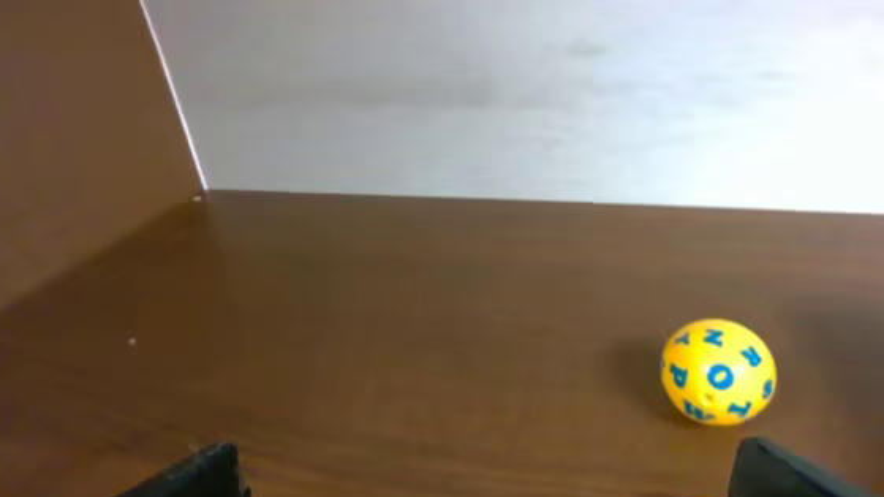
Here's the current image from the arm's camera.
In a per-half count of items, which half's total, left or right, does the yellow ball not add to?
Left.
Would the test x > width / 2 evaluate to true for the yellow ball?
Yes.
